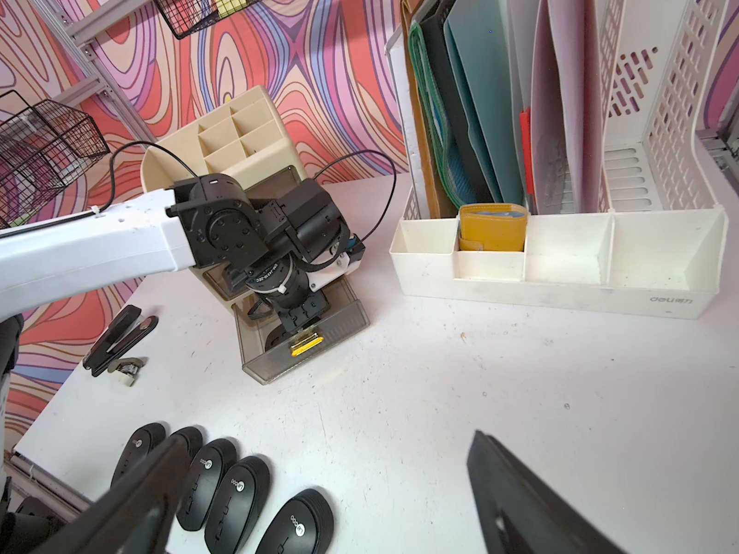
Estimate how far the pulled-out smoky drawer at pixel (283,368) sits to the left or right of the gripper tips. Roughly is fine. Spell it out.
Eight centimetres left
Along the approach direction, how far is the pulled-out smoky drawer at pixel (283,368) past the fingertips? Roughly is fine. Spell it out.
Thirty centimetres
